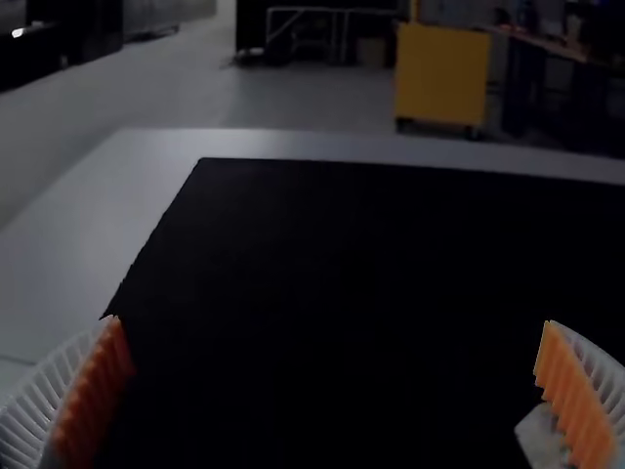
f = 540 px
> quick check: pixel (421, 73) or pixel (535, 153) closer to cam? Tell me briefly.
Pixel (535, 153) is nearer the lens.
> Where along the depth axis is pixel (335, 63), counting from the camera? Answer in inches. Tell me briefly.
Pixel (335, 63) sits about 253.1 inches away.
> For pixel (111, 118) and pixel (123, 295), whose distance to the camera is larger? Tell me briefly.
Pixel (111, 118) is more distant.
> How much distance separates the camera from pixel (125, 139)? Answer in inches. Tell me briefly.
I'd estimate 38.6 inches.
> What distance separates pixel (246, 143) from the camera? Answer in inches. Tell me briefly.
About 38.0 inches.
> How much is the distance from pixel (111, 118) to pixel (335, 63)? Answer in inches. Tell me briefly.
My estimate is 126.9 inches.
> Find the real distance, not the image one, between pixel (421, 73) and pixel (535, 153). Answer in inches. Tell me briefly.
They're about 112.4 inches apart.
